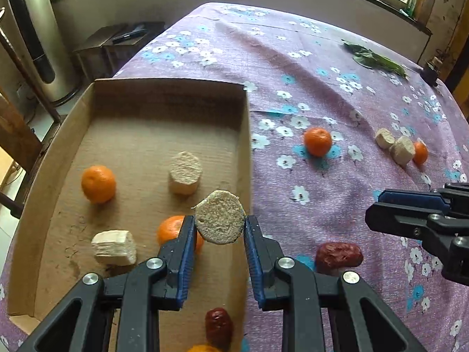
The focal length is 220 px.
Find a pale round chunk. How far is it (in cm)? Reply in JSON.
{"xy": [220, 214], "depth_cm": 11.3}
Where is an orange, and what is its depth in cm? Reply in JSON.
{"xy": [97, 180], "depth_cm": 17.1}
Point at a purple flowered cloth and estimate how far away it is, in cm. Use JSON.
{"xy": [301, 80], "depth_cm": 30.6}
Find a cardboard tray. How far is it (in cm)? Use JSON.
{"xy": [128, 126], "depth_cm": 24.3}
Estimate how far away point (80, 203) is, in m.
0.186
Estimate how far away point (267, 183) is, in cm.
21.6
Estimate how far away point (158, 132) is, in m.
0.241
